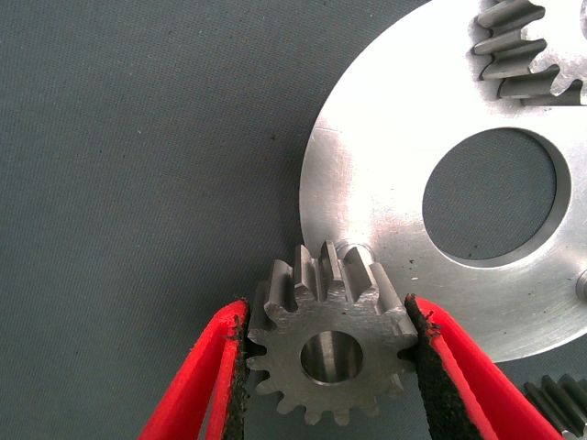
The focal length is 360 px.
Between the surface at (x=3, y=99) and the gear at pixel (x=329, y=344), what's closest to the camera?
the gear at pixel (x=329, y=344)
